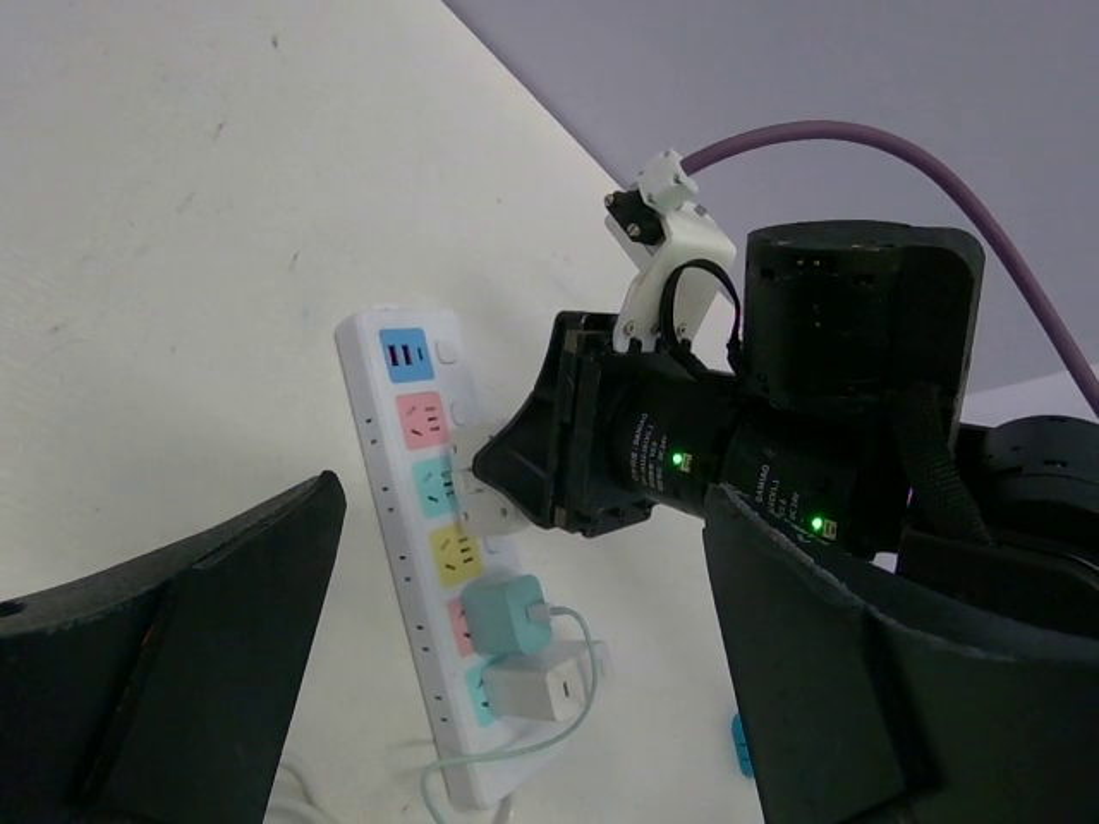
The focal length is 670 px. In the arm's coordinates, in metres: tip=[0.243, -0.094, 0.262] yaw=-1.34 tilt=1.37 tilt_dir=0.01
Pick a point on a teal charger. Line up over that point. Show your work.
Teal charger: pixel (502, 627)
Where the gripper would land: (146, 593)
Error right in the image ≈ 0.166 m
Error up in the image ≈ -0.006 m
Image right, in the arm's axes = (cos(yaw), sin(yaw)) = (cos(-1.34), sin(-1.34)) = (0.229, -0.973)
Image up, in the arm's axes = (-sin(yaw), cos(yaw)) = (0.973, 0.229)
Move = error right * image right + error up * image up = 0.166 * (0.229, -0.973) + (-0.006) * (0.973, 0.229) = (0.032, -0.163) m
New position = tip + move = (0.243, -0.094) + (0.032, -0.163) = (0.275, -0.257) m
Distance to move = sqrt(0.032^2 + (-0.163)^2) = 0.166 m
Already lined up (within 0.02 m)? 0.166 >= 0.02, so no
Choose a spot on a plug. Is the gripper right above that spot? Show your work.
Plug: pixel (540, 687)
Where the gripper would land: (146, 593)
Error right in the image ≈ 0.179 m
Error up in the image ≈ -0.038 m
Image right, in the arm's axes = (cos(yaw), sin(yaw)) = (cos(-1.34), sin(-1.34)) = (0.229, -0.973)
Image up, in the arm's axes = (-sin(yaw), cos(yaw)) = (0.973, 0.229)
Move = error right * image right + error up * image up = 0.179 * (0.229, -0.973) + (-0.038) * (0.973, 0.229) = (0.004, -0.183) m
New position = tip + move = (0.243, -0.094) + (0.004, -0.183) = (0.247, -0.277) m
Distance to move = sqrt(0.004^2 + (-0.183)^2) = 0.183 m
Lined up (within 0.02 m)? 0.183 >= 0.02, so no
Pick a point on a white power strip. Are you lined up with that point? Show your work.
White power strip: pixel (406, 373)
Where the gripper would land: (146, 593)
Error right in the image ≈ 0.106 m
Error up in the image ≈ 0.140 m
Image right, in the arm's axes = (cos(yaw), sin(yaw)) = (cos(-1.34), sin(-1.34)) = (0.229, -0.973)
Image up, in the arm's axes = (-sin(yaw), cos(yaw)) = (0.973, 0.229)
Move = error right * image right + error up * image up = 0.106 * (0.229, -0.973) + 0.140 * (0.973, 0.229) = (0.160, -0.071) m
New position = tip + move = (0.243, -0.094) + (0.160, -0.071) = (0.403, -0.165) m
Distance to move = sqrt(0.160^2 + (-0.071)^2) = 0.175 m
Lined up (within 0.02 m)? 0.175 >= 0.02, so no
